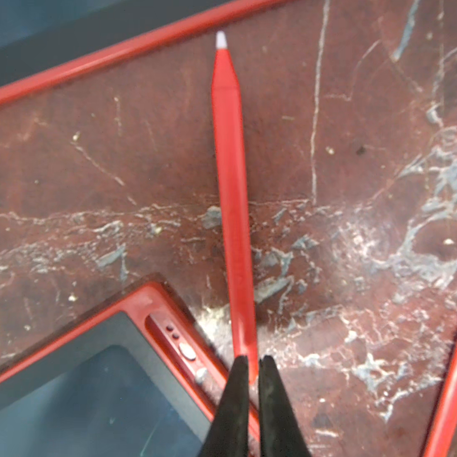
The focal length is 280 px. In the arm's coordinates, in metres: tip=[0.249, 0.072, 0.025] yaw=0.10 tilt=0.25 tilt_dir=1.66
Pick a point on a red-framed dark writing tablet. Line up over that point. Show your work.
Red-framed dark writing tablet: pixel (102, 379)
Where the gripper would land: (254, 347)
Gap right in the image ≈ -0.061 m
Gap up in the image ≈ -0.015 m
Image right, in the arm's axes = (cos(yaw), sin(yaw)) = (cos(0.10), sin(0.10)) = (0.995, 0.100)
Image up, in the arm's axes = (-sin(yaw), cos(yaw)) = (-0.100, 0.995)
Move = gap right × image right + gap up × image up = -0.061 × (0.995, 0.100) + (-0.015) × (-0.100, 0.995) = (-0.059, -0.021) m
Target = tip + move = (0.249, 0.072) + (-0.059, -0.021) = (0.190, 0.051) m
Distance to move = √((-0.059)² + (-0.021)²) = 0.063 m
Lined up before moving (within 0.02 m)? 0.063 ≥ 0.02, so no
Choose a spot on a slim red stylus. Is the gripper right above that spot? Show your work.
Slim red stylus: pixel (231, 182)
Where the gripper would land: (254, 347)
Gap right in the image ≈ -0.007 m
Gap up in the image ≈ 0.059 m
Image right, in the arm's axes = (cos(yaw), sin(yaw)) = (cos(0.10), sin(0.10)) = (0.995, 0.100)
Image up, in the arm's axes = (-sin(yaw), cos(yaw)) = (-0.100, 0.995)
Move = gap right × image right + gap up × image up = -0.007 × (0.995, 0.100) + 0.059 × (-0.100, 0.995) = (-0.013, 0.058) m
Target = tip + move = (0.249, 0.072) + (-0.013, 0.058) = (0.236, 0.130) m
Distance to move = √((-0.013)² + 0.058²) = 0.059 m
Lined up (within 0.02 m)? 0.059 ≥ 0.02, so no
